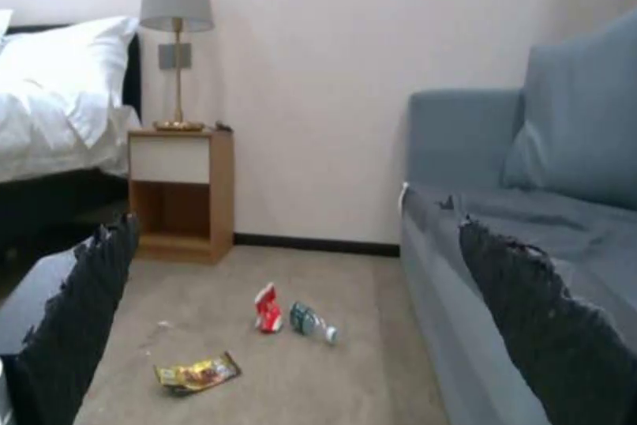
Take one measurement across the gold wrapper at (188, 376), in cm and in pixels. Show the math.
Physical size: about 20.7 cm
Edge pixels: (159, 383), (239, 366)
Size in the image = sqrt((239 - 159)^2 + (383 - 366)^2) = 82 px
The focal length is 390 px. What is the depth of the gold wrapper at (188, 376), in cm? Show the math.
Distance from the camera = focal length * physical size / size in the image = 390 * 20.7 / 82 = 98.5 cm
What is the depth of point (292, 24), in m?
1.82
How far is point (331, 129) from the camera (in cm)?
184.4
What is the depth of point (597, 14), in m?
1.55
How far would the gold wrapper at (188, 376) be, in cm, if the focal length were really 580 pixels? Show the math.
Distance from the camera = focal length * physical size / size in the image = 580 * 20.7 / 82 = 146.4 cm
